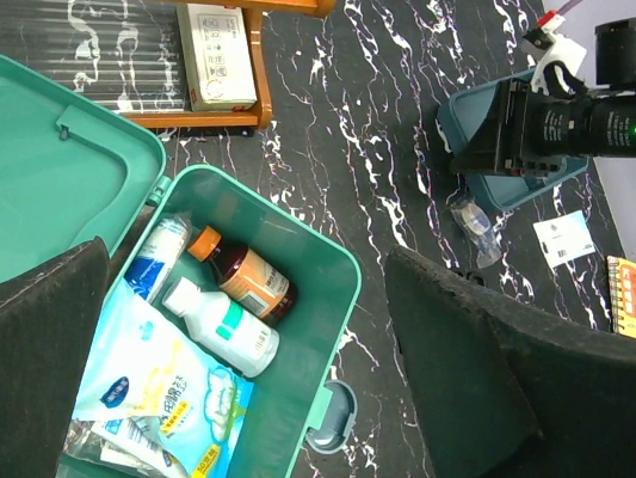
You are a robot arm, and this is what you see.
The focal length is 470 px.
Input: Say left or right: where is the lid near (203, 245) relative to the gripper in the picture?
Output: Left.
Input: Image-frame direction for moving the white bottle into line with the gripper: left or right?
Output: Right.
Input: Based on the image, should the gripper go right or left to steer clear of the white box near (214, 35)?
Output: Right.
